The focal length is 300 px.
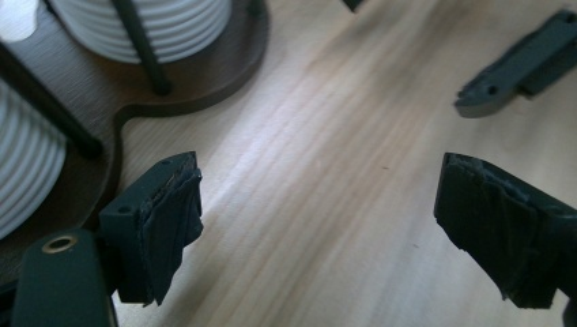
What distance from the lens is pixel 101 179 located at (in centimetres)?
11.0

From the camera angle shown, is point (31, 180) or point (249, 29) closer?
point (31, 180)

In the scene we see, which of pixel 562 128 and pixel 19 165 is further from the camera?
pixel 562 128

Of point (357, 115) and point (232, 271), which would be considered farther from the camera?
point (357, 115)

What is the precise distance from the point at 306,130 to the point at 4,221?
117 millimetres

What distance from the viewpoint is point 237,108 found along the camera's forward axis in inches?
5.68

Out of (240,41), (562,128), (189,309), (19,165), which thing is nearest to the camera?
(19,165)

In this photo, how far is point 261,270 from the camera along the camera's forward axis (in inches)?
4.65

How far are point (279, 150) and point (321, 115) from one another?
30 millimetres

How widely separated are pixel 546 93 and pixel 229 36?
0.197 metres

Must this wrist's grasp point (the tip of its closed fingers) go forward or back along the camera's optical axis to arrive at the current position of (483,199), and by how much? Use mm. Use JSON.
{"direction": "back", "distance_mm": 35}

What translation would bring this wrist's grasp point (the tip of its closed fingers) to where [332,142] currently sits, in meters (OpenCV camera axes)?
(0.012, -0.012, 0.034)

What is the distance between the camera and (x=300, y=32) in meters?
0.170

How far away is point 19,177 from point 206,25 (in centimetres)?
9.0

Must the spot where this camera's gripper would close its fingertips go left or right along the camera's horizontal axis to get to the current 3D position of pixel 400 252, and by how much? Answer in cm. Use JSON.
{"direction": "right", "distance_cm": 4.0}

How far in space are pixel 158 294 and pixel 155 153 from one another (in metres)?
0.076

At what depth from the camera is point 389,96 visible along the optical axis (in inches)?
6.41

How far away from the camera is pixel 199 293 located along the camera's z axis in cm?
11.2

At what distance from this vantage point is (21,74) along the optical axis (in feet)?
0.236

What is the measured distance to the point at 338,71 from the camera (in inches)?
6.44

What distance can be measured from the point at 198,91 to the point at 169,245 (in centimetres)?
7.9

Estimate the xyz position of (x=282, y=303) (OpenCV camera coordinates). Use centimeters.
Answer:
(-0.2, 5.4, 11.5)

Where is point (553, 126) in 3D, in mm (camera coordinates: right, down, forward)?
(158, -23, 175)

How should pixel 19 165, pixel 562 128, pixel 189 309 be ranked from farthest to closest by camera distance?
pixel 562 128
pixel 189 309
pixel 19 165

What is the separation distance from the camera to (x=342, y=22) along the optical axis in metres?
0.178

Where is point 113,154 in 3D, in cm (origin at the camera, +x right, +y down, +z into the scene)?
(-6.9, -0.4, 11.5)

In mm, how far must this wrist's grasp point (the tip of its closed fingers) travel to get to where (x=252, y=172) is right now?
34
